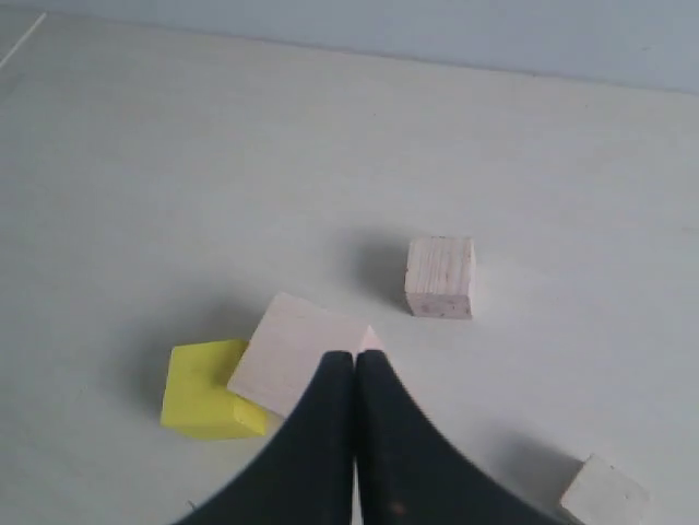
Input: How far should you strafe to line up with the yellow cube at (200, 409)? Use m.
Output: left: 0.108 m
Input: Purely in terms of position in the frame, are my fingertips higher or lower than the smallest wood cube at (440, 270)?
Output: lower
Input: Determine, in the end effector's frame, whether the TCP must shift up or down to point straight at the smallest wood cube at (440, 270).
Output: down
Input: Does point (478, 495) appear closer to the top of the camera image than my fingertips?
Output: no
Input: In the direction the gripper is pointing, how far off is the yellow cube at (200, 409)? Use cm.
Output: 23.4 cm
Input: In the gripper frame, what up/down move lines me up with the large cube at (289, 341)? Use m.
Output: down: 0.130 m
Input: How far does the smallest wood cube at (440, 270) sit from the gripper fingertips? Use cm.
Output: 30.7 cm
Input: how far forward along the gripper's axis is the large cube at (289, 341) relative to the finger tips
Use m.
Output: 0.238 m
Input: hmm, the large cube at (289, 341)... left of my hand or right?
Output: left
